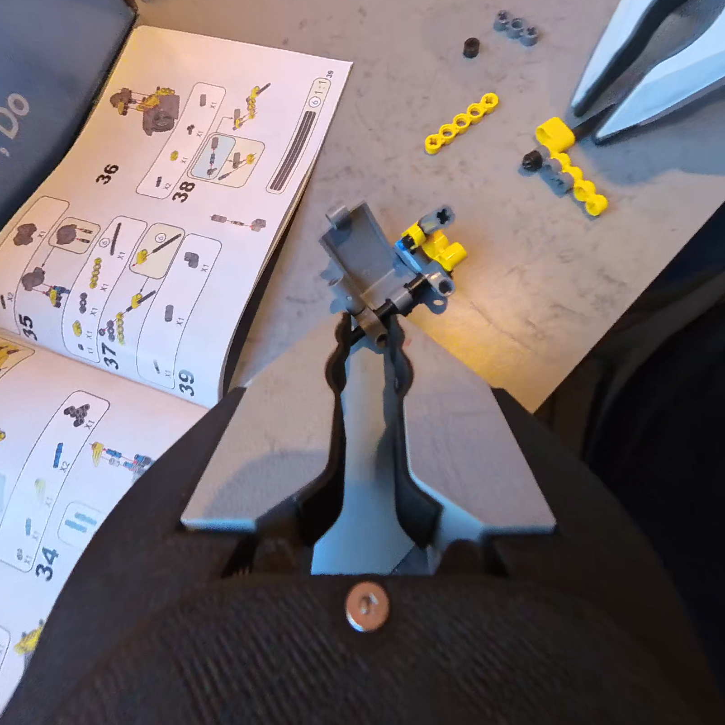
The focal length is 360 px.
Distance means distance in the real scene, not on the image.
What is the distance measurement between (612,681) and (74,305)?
0.205m

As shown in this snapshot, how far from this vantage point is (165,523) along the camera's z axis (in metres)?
0.066

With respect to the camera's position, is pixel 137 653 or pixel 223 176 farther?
pixel 223 176

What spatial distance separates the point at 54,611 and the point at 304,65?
227 millimetres

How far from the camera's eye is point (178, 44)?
194 mm

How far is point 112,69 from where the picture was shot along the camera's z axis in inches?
7.81

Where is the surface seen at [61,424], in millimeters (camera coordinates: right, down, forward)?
(-122, 25, 152)

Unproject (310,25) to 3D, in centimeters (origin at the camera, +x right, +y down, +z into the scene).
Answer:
(-2.7, -17.7, 18.6)

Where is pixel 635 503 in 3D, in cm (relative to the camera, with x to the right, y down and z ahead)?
(14.7, 7.5, 19.4)

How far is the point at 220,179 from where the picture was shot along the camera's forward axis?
0.173 m

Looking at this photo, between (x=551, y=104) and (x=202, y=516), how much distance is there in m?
0.210

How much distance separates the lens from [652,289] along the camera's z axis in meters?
0.257

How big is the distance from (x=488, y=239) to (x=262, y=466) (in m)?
0.134

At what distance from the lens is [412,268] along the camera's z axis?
14.8 centimetres

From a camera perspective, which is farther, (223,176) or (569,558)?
(223,176)

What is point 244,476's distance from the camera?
73 millimetres

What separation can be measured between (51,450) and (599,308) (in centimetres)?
22.8

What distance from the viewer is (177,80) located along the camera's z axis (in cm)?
19.0

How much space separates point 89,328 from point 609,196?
0.232m

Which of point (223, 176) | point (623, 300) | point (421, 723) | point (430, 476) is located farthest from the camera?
point (223, 176)

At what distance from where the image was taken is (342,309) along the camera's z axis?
16.1cm

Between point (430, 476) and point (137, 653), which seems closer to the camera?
point (137, 653)

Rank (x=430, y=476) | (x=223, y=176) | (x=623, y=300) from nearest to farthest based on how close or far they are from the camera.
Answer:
1. (x=430, y=476)
2. (x=623, y=300)
3. (x=223, y=176)
